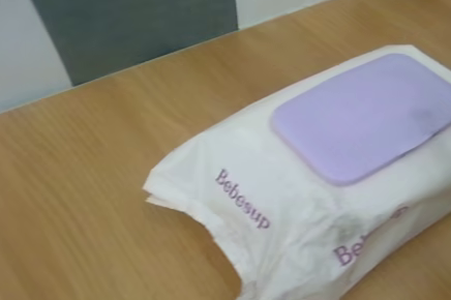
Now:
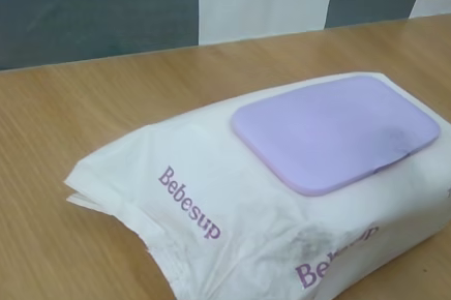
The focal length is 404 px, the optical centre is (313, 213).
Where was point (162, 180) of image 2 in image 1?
[219, 181]
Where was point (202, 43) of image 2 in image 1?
[242, 27]
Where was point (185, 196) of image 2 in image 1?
[238, 193]
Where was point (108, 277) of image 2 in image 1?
[185, 260]
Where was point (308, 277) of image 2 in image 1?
[345, 257]
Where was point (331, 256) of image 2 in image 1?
[364, 237]
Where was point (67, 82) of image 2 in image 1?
[131, 87]
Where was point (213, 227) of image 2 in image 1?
[263, 219]
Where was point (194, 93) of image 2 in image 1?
[240, 80]
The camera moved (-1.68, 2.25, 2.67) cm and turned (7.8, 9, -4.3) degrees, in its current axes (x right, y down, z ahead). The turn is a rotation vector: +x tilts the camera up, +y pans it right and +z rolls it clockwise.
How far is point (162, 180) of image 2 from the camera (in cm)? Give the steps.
Same point in image 1: (219, 181)
Lens distortion: small
Corrected for the turn = (219, 181) rotated by (-7.8, -9, 4.3) degrees = (150, 226)
Disparity in y = 226 - 180 = 46 px
Pixels from centre = 226 - 213 = 13 px
Depth = (focal length · move down - pixels from centre · move ahead) / disparity = (404 · 2.25 - 13 · 2.67) / 46 = (909 - 34.71) / 46 = 874.29 / 46 = 19.0 cm
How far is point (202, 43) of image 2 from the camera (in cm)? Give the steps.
Same point in image 1: (242, 27)
Lens distortion: small
Corrected for the turn = (242, 27) rotated by (-7.8, -9, 4.3) degrees = (192, 78)
Disparity in y = 78 - 43 = 35 px
Pixels from centre = 78 - 213 = -135 px
Depth = (focal length · move down - pixels from centre · move ahead) / disparity = (404 · 2.25 - (-135) · 2.67) / 35 = (909 - (-360.45)) / 35 = 1269.45 / 35 = 36.3 cm
